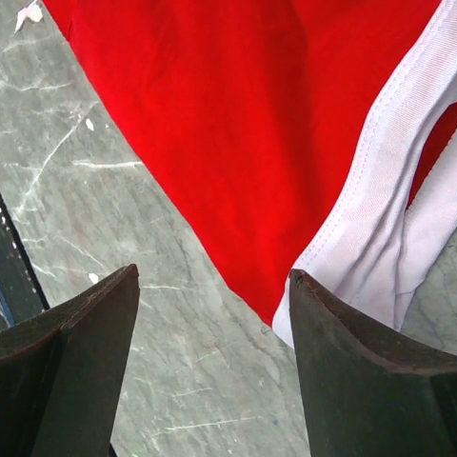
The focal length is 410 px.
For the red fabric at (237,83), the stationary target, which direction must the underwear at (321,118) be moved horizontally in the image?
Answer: Left.
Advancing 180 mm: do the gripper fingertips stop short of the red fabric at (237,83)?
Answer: No.
